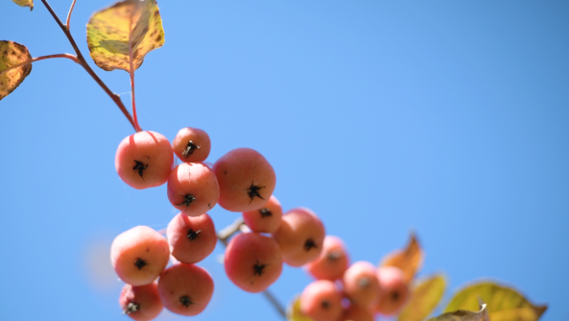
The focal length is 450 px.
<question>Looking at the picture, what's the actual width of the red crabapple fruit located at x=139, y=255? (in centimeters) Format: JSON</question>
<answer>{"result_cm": 1.7}</answer>
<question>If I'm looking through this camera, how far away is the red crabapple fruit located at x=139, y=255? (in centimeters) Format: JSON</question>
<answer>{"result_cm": 13.7}</answer>
